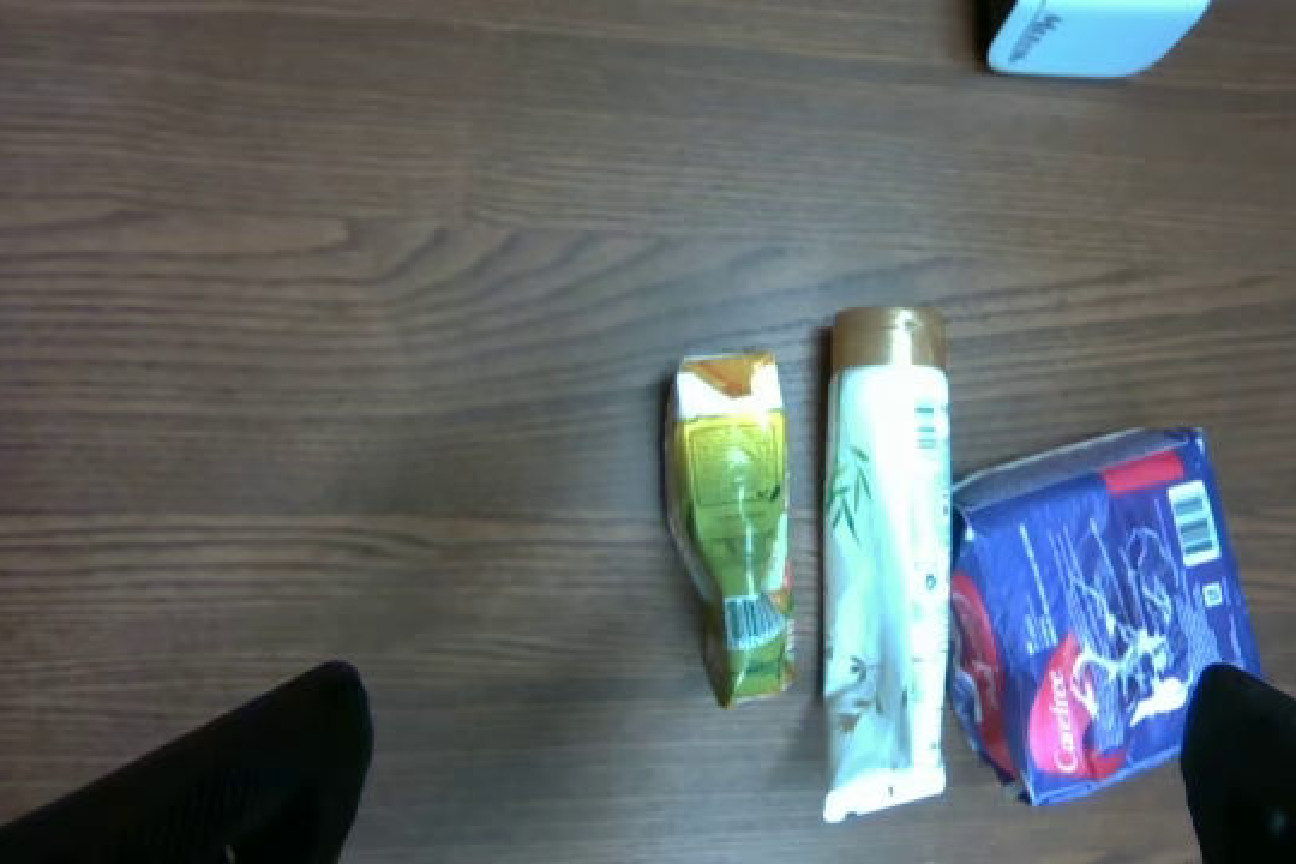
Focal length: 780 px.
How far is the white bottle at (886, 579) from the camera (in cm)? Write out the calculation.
Physical size ≈ 19.5 cm
Edges: (886, 308), (886, 805)
Size in pixels = 805 - 308 = 497 px
Depth = focal length · physical size / size in pixels = 780 · 19.5 / 497 = 30.6 cm
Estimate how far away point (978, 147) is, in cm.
37.4
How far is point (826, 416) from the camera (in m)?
0.35
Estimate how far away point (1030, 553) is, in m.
0.31
